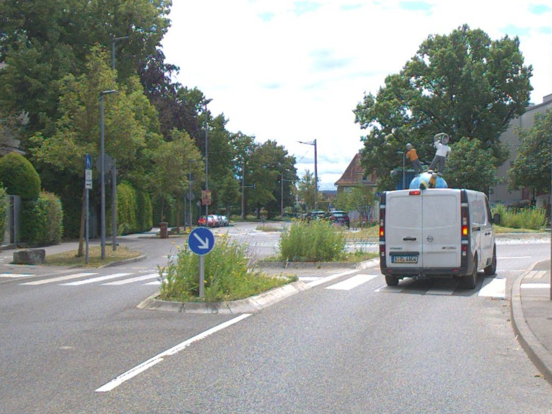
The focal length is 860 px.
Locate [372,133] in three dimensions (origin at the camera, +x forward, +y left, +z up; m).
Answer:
(78.24, -8.79, 6.42)

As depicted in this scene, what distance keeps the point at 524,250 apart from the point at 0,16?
33025 mm

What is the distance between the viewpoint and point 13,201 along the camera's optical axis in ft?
123

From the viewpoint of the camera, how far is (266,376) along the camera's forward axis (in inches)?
318

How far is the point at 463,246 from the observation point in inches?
645

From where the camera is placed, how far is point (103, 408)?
6689 millimetres

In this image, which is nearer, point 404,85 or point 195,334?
point 195,334

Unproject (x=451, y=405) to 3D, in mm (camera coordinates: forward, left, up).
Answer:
(6913, -1426, -1530)

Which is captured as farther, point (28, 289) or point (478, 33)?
point (478, 33)

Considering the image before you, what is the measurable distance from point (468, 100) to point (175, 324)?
62.5 m

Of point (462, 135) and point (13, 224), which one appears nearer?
point (13, 224)

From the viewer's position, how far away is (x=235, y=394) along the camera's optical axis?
7.18 meters

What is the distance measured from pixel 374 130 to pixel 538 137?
2316cm

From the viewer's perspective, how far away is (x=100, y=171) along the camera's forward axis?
2850 centimetres

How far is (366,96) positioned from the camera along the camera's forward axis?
75.9 meters

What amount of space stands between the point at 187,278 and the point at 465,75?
196 ft

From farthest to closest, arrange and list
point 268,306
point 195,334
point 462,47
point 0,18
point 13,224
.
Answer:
point 462,47, point 0,18, point 13,224, point 268,306, point 195,334

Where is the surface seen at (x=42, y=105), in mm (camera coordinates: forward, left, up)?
(45994, 12269, 5122)

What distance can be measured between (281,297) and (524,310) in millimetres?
4026

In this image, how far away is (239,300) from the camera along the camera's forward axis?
43.9ft

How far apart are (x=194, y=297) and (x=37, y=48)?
37.5 meters

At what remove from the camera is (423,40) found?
79036 mm

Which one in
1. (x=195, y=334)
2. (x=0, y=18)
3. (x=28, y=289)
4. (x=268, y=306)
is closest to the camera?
(x=195, y=334)
